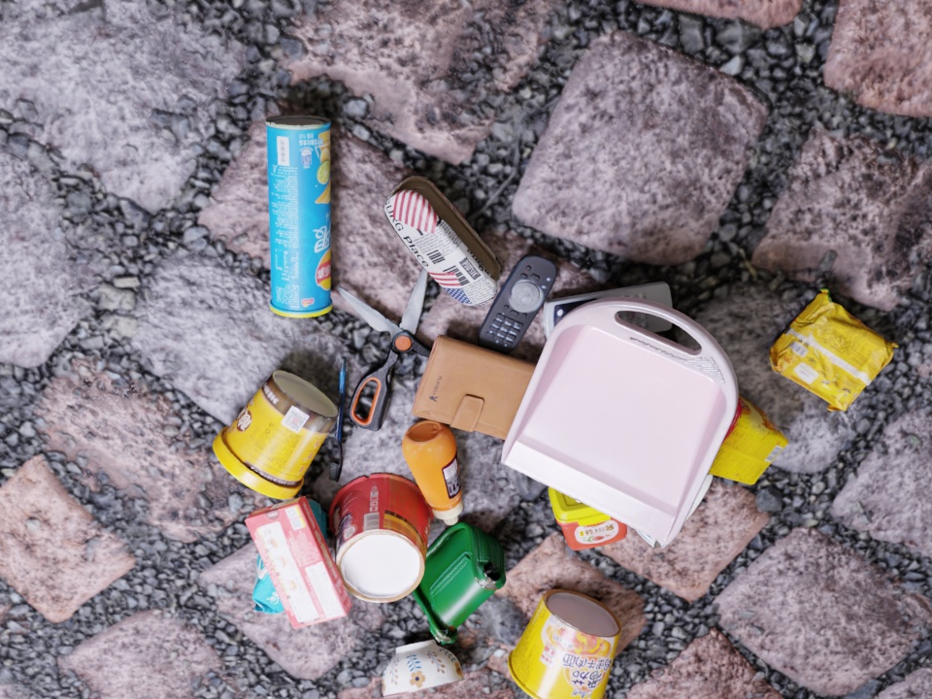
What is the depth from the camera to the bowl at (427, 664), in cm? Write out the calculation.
Edge pixels: (382, 681), (460, 664)
Actual size across the view ≈ 10.9 cm
Apparent size = √((460 - 382)² + (681 - 664)²) = 80 px
Focal length ≈ 890 px
Distance = focal length × actual size / apparent size = 890 × 10.9 / 80 = 121.3 cm
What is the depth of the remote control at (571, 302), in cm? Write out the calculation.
Edge pixels: (542, 312), (672, 306)
Actual size across the view ≈ 15.1 cm
Apparent size = √((672 - 542)² + (312 - 306)²) = 130 px
Distance = focal length × actual size / apparent size = 890 × 15.1 / 130 = 103.4 cm
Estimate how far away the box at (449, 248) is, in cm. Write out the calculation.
Edge pixels: (397, 185), (493, 299)
Actual size across the view ≈ 16.4 cm
Apparent size = √((493 - 397)² + (299 - 185)²) = 149 px
Distance = focal length × actual size / apparent size = 890 × 16.4 / 149 = 98.0 cm
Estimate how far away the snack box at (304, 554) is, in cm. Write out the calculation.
Edge pixels: (273, 505), (309, 625)
Actual size across the view ≈ 15.0 cm
Apparent size = √((309 - 273)² + (625 - 505)²) = 125 px
Distance = focal length × actual size / apparent size = 890 × 15.0 / 125 = 106.8 cm
